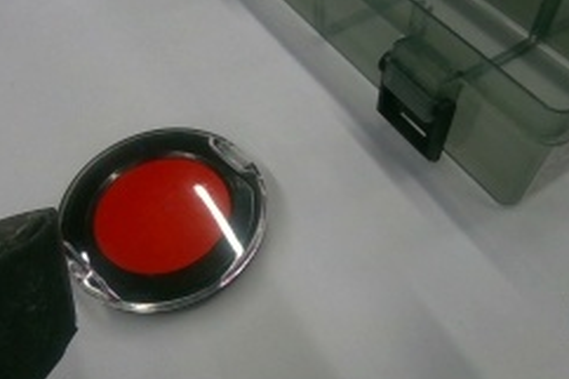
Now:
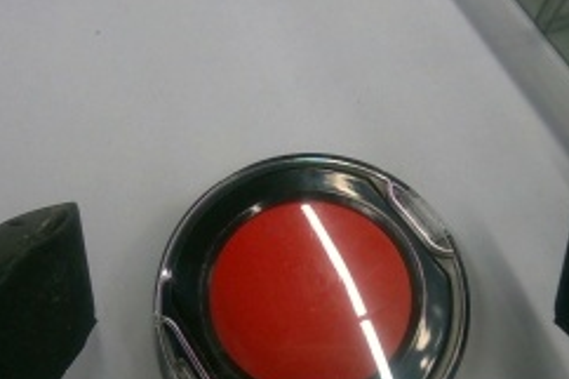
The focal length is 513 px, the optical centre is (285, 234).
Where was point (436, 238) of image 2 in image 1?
[244, 166]
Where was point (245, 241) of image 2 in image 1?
[116, 189]
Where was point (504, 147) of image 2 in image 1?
[299, 109]
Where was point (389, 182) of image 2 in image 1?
[210, 137]
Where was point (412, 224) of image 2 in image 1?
[228, 160]
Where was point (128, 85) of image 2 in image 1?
[34, 114]
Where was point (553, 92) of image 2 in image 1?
[332, 71]
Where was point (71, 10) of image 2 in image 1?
out of view
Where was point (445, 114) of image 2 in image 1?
[258, 96]
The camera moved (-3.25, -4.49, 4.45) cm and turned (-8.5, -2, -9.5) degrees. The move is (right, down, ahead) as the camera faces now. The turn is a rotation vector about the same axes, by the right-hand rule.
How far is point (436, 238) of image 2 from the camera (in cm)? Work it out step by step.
Match in image 1: (244, 166)
Lens distortion: small
With the camera's turn undone = (244, 166) rotated by (8.5, 2, 9.5) degrees = (279, 82)
Parallax in x = 279 - 436 = -157 px
Pixels from centre = 279 - 285 = -6 px
Depth = (focal length * move right - pixels from centre * move ahead) / parallax = (513 * (-3.25) - (-6) * 4.45) / (-157) = (-1667.25 - (-26.7)) / (-157) = -1640.55 / (-157) = 10.4 cm
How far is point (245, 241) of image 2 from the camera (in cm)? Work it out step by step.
Match in image 1: (116, 189)
Lens distortion: small
With the camera's turn undone = (116, 189) rotated by (8.5, 2, 9.5) degrees = (147, 85)
Parallax in y = 85 - 241 = -156 px
Pixels from centre = 85 - 234 = -149 px
Depth = (focal length * move down - pixels from centre * move ahead) / parallax = (513 * (-4.49) - (-149) * 4.45) / (-156) = (-2303.37 - (-663.05)) / (-156) = -1640.32 / (-156) = 10.5 cm
